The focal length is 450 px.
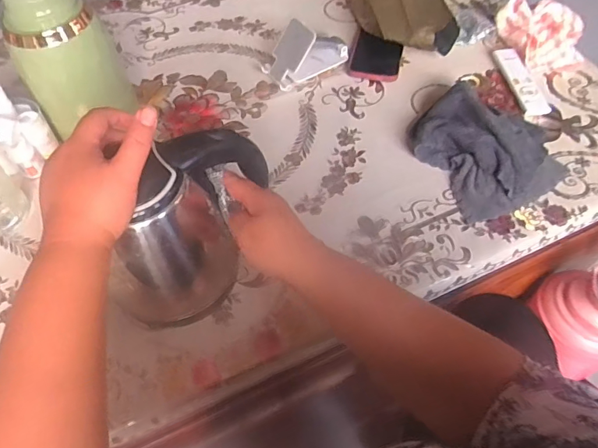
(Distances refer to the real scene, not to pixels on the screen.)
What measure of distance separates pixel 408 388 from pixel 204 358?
0.701 feet

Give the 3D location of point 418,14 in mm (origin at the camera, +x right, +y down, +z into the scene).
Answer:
(191, -337, 739)

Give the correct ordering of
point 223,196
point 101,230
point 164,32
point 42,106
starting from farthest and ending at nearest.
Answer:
point 164,32 > point 42,106 > point 223,196 > point 101,230

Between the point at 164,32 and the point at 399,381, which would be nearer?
the point at 399,381

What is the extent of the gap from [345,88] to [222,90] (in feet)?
0.644

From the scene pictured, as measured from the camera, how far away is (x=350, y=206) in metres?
0.600

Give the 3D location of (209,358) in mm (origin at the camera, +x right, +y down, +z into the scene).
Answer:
(-98, 147, 488)

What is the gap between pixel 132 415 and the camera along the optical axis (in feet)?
1.503

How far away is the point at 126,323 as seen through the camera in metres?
0.503

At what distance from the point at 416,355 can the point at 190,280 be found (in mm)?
245

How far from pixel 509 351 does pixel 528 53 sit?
21.36 inches

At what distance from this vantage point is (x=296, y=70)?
0.707 metres

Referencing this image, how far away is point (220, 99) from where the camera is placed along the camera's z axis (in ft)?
2.340

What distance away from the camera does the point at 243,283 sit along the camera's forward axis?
0.532m

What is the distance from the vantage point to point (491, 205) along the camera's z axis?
59.8 cm

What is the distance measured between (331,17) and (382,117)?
271mm

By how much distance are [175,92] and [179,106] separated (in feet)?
0.117

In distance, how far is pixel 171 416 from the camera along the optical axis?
469 millimetres

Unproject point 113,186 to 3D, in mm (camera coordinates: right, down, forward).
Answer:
(-144, -29, 340)

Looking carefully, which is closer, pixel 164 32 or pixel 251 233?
pixel 251 233

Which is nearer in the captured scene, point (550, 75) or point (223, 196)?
point (223, 196)

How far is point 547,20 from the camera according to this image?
0.762 meters

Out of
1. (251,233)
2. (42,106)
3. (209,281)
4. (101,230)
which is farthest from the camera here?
(42,106)
